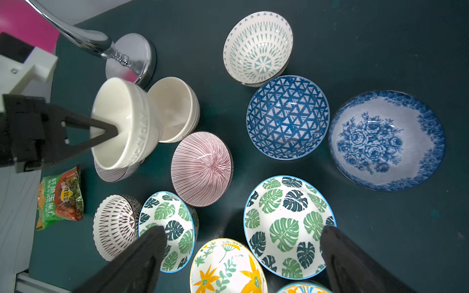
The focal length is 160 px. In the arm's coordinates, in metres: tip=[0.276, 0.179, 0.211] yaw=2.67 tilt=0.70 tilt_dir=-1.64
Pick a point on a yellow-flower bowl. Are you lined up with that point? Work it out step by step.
Yellow-flower bowl: at (225, 269)
Where the gripper would land if lowered straight down: (275, 198)
Gap right in the image ≈ -0.092 m
Gap up in the image ≈ -0.117 m
Image right, in the arm's axes = (cos(yaw), sin(yaw)) = (cos(2.67), sin(2.67)) = (-0.891, 0.454)
Image up, in the arm's axes = (-sin(yaw), cos(yaw)) = (-0.454, -0.891)
Move = gap right × image right + gap up × image up = -0.092 × (-0.891, 0.454) + (-0.117) × (-0.454, -0.891) = (0.135, 0.062) m
New position = tip + move = (0.276, 0.179) + (0.135, 0.062) = (0.411, 0.241) m
Distance to move = √(0.135² + 0.062²) = 0.149 m
Lined up (within 0.02 m)? 0.149 ≥ 0.02, so no
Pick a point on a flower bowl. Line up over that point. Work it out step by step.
Flower bowl: at (287, 210)
Where the gripper would land if lowered straight down: (275, 198)
Gap right in the image ≈ 0.016 m
Gap up in the image ≈ -0.016 m
Image right, in the arm's axes = (cos(yaw), sin(yaw)) = (cos(2.67), sin(2.67)) = (-0.891, 0.454)
Image up, in the arm's axes = (-sin(yaw), cos(yaw)) = (-0.454, -0.891)
Move = gap right × image right + gap up × image up = 0.016 × (-0.891, 0.454) + (-0.016) × (-0.454, -0.891) = (-0.007, 0.022) m
New position = tip + move = (0.276, 0.179) + (-0.007, 0.022) = (0.269, 0.201) m
Distance to move = √((-0.007)² + 0.022²) = 0.023 m
Lined up before the move (within 0.02 m)? 0.023 ≥ 0.02, so no
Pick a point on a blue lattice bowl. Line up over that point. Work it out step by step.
Blue lattice bowl: at (287, 116)
Where the gripper would land if lowered straight down: (275, 198)
Gap right in the image ≈ 0.024 m
Gap up in the image ≈ 0.125 m
Image right, in the arm's axes = (cos(yaw), sin(yaw)) = (cos(2.67), sin(2.67)) = (-0.891, 0.454)
Image up, in the arm's axes = (-sin(yaw), cos(yaw)) = (-0.454, -0.891)
Move = gap right × image right + gap up × image up = 0.024 × (-0.891, 0.454) + 0.125 × (-0.454, -0.891) = (-0.078, -0.100) m
New position = tip + move = (0.276, 0.179) + (-0.078, -0.100) = (0.198, 0.079) m
Distance to move = √((-0.078)² + (-0.100)²) = 0.127 m
Lined up before the move (within 0.02 m)? 0.127 ≥ 0.02, so no
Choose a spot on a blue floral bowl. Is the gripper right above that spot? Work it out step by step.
Blue floral bowl: at (386, 134)
Where the gripper would land if lowered straight down: (275, 198)
Gap right in the image ≈ 0.162 m
Gap up in the image ≈ 0.092 m
Image right, in the arm's axes = (cos(yaw), sin(yaw)) = (cos(2.67), sin(2.67)) = (-0.891, 0.454)
Image up, in the arm's axes = (-sin(yaw), cos(yaw)) = (-0.454, -0.891)
Move = gap right × image right + gap up × image up = 0.162 × (-0.891, 0.454) + 0.092 × (-0.454, -0.891) = (-0.186, -0.008) m
New position = tip + move = (0.276, 0.179) + (-0.186, -0.008) = (0.090, 0.171) m
Distance to move = √((-0.186)² + (-0.008)²) = 0.186 m
Lined up (within 0.02 m)? 0.186 ≥ 0.02, so no
